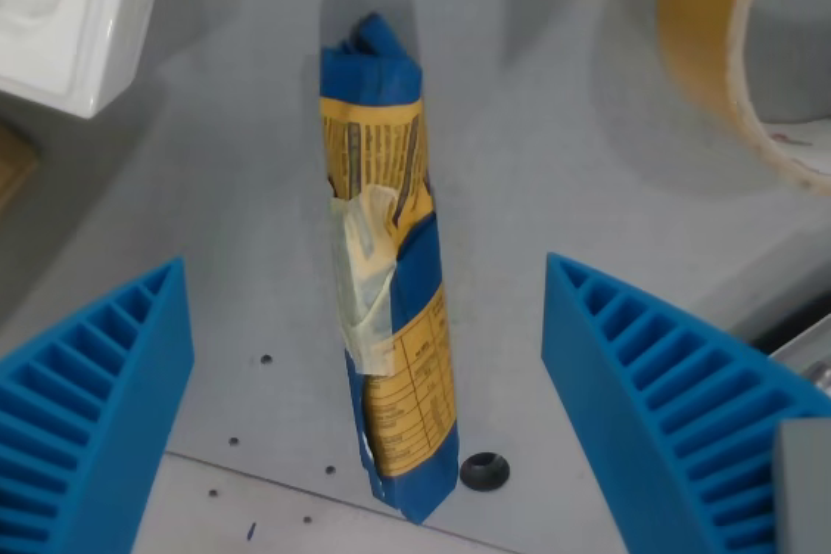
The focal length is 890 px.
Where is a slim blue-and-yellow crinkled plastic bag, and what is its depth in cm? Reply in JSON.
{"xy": [386, 255], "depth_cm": 24.5}
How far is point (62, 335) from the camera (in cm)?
11.8
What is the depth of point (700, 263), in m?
0.284
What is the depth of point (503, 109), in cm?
26.0
